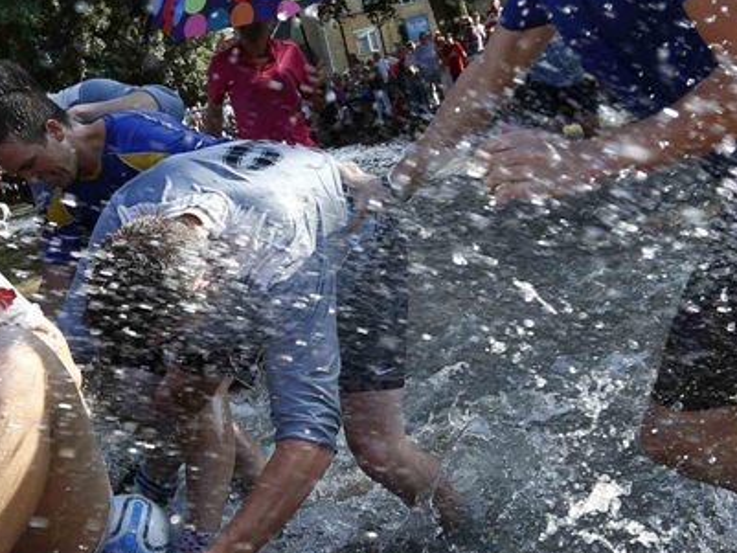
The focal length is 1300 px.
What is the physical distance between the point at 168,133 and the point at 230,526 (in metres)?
1.77

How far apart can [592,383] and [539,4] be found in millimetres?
2012

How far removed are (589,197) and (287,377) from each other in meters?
4.76

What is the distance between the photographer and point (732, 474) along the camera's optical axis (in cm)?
261

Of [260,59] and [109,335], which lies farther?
[260,59]

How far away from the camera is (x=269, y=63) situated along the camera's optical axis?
686 cm

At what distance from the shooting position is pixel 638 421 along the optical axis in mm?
4042

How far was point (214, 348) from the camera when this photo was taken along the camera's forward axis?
3406 millimetres

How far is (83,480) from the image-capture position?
3.01 metres

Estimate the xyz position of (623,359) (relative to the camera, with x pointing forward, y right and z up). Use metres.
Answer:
(4.59, 0.91, -0.29)

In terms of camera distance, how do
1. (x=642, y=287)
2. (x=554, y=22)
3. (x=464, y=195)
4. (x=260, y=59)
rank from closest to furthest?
(x=554, y=22), (x=464, y=195), (x=642, y=287), (x=260, y=59)

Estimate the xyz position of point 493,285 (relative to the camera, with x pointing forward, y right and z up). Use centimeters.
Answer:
(618, 60, -4)

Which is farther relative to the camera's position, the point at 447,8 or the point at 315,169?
the point at 447,8

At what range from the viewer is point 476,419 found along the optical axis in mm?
4490

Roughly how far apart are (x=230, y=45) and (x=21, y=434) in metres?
4.53

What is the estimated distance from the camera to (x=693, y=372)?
2499mm

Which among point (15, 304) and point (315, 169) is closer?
point (15, 304)

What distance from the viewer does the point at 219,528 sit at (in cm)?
375

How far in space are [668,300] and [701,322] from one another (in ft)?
9.68

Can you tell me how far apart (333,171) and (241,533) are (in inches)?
46.2

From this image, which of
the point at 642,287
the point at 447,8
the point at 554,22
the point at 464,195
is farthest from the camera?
the point at 447,8

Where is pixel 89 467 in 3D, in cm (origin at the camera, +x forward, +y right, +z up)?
(303, -64, -44)

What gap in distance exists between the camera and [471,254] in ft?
20.9
